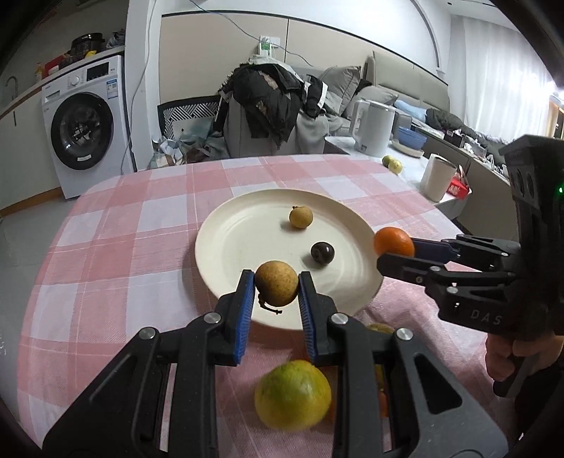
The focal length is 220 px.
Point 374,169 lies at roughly 56.1 centimeters from the camera.
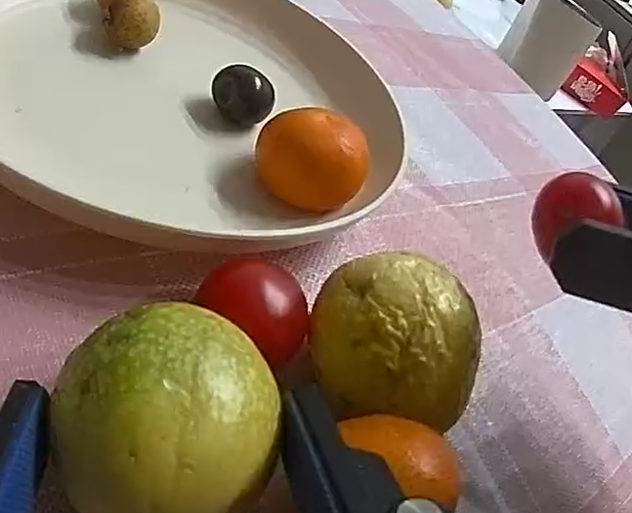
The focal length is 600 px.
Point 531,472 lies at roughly 22.8 centimeters from the camera.
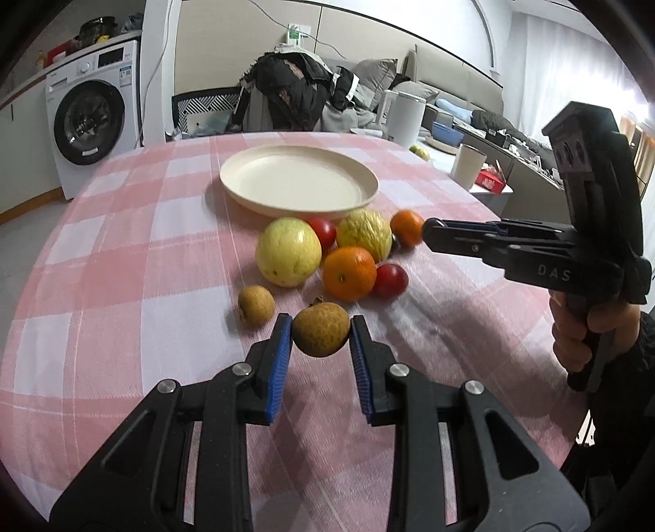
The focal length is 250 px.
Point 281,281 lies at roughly 21.7 centimeters from the camera.
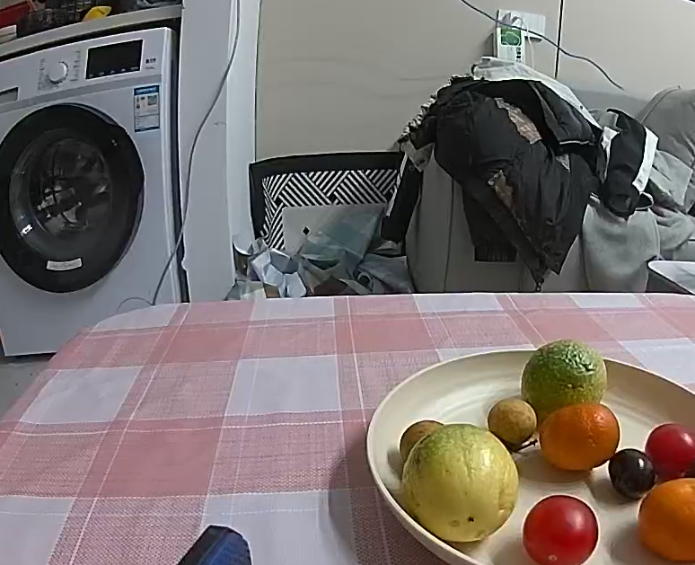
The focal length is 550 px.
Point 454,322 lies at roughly 53.1 centimeters from the camera.
